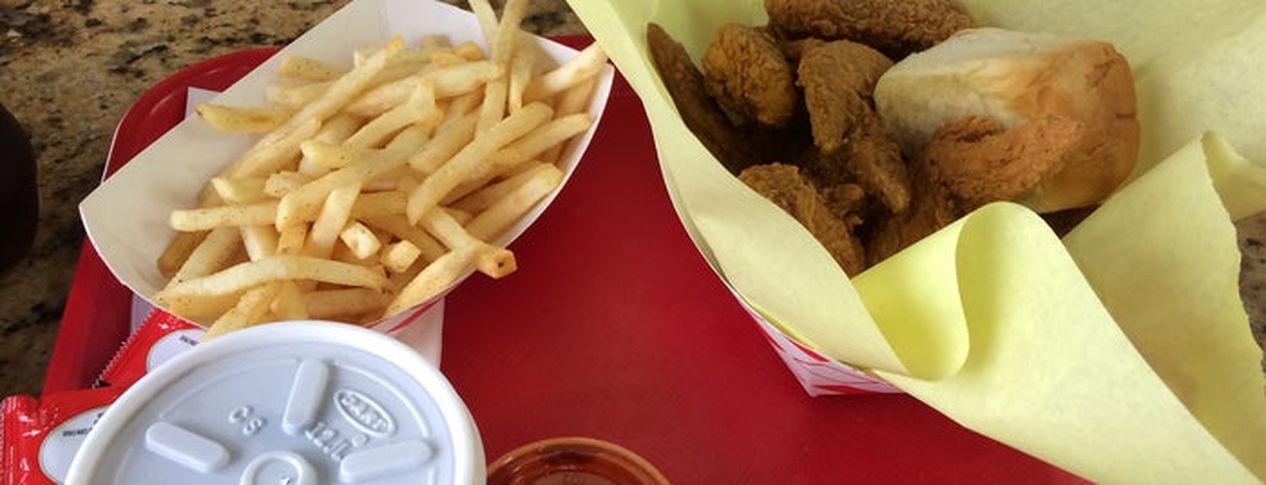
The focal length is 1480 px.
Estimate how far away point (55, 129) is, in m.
0.533
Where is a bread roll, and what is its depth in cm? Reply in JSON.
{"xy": [1022, 98], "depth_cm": 39.9}
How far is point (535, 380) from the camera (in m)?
0.434
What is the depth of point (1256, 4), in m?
0.427
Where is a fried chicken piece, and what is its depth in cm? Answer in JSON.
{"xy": [973, 174], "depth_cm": 39.1}
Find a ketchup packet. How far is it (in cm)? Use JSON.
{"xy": [151, 348], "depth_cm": 43.2}
